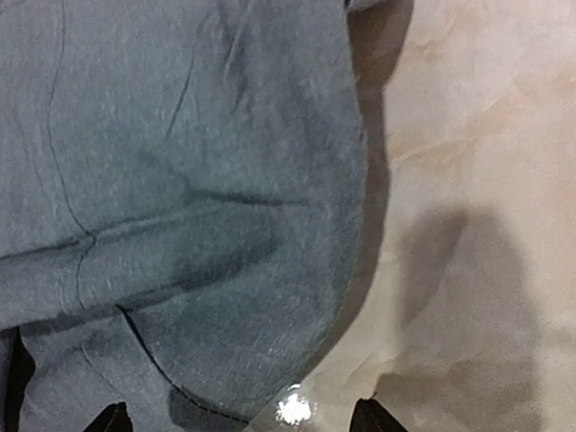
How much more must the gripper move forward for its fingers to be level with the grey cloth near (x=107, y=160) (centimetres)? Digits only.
7.4

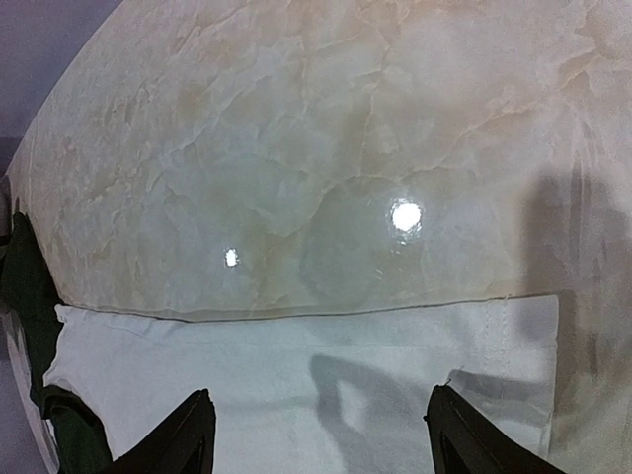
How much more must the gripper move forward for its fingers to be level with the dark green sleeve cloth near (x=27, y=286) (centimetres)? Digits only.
18.3

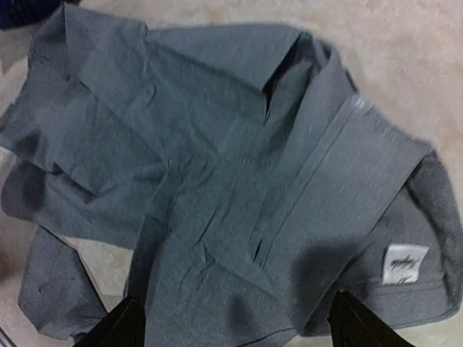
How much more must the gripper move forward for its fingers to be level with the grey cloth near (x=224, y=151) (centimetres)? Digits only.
14.4

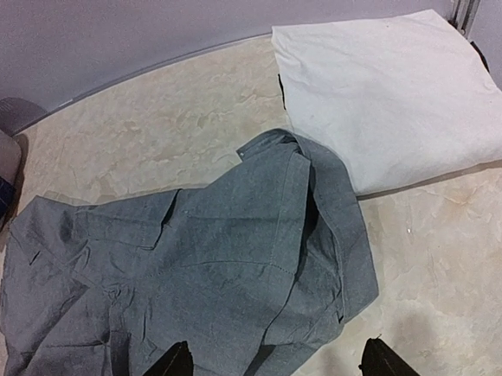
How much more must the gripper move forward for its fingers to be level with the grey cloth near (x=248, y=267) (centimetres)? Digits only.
16.9

